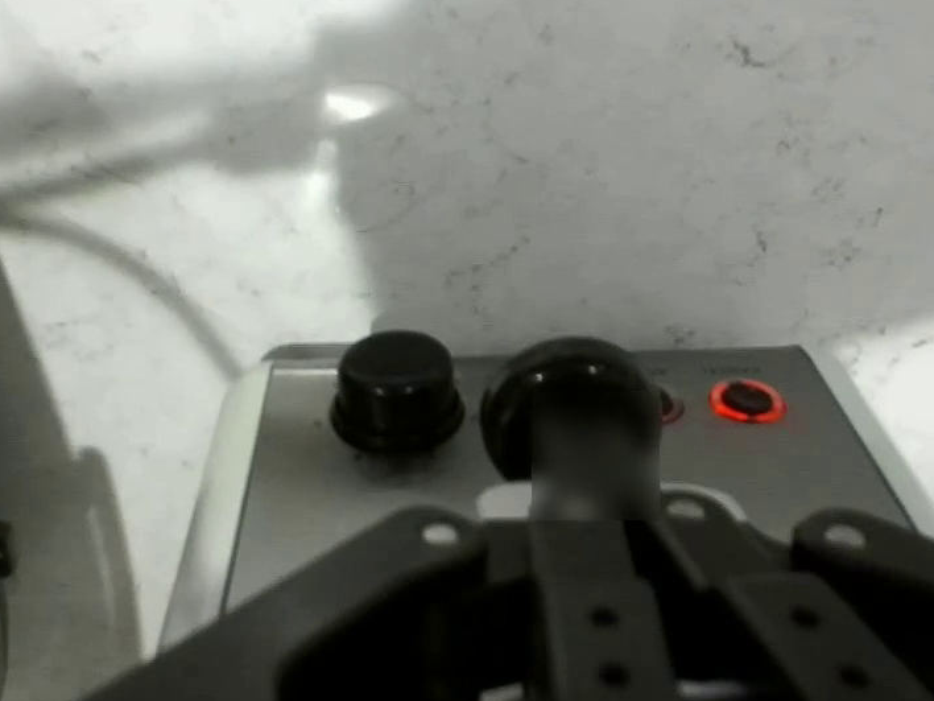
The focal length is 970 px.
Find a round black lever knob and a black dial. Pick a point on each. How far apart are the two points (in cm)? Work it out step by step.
Round black lever knob: pixel (519, 404), depth ≈ 17.4 cm
Black dial: pixel (400, 392), depth ≈ 20.1 cm
Difference in the image plane ≈ 2.1 cm
Depth difference = 20.1 − 17.4 = 2.7 cm
Total distance = √(difference in the image plane² + depth difference²) = √(2.1² + 2.7²) = 3.4 cm
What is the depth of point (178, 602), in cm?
18.2
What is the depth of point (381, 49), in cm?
21.7
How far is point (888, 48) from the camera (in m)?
0.217
